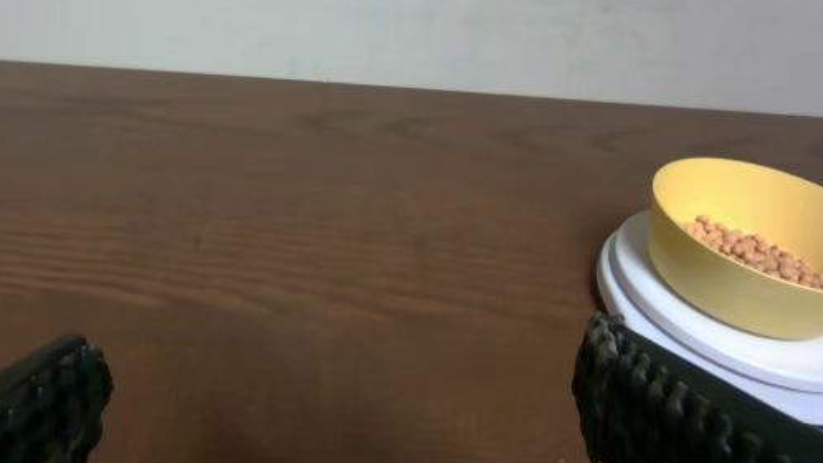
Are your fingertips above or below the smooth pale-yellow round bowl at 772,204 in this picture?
Below
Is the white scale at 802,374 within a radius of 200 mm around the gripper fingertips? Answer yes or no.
No
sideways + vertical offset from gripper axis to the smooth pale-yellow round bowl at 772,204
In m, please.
Right 0.266 m; down 0.091 m
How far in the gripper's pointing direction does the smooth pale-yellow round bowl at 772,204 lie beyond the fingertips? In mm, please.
216 mm
